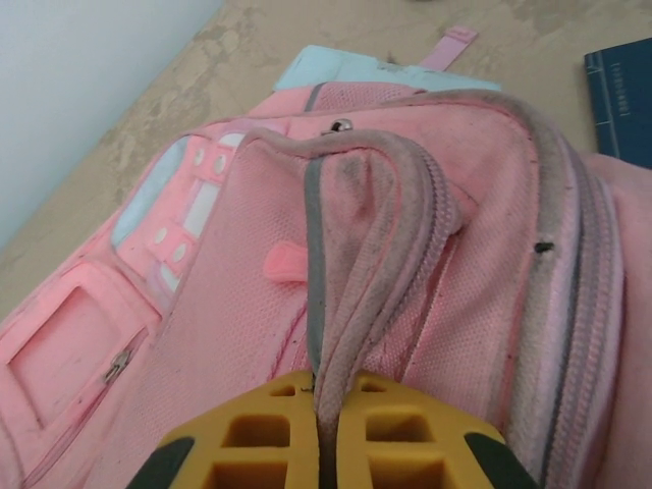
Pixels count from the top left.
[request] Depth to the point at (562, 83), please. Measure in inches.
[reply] About 12.4in.
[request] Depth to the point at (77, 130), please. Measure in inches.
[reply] About 19.3in.
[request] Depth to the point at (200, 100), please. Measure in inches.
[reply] About 17.3in.
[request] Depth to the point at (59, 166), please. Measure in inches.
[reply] About 19.2in.
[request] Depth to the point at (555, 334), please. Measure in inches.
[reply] About 3.1in.
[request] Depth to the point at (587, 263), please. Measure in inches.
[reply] About 3.4in.
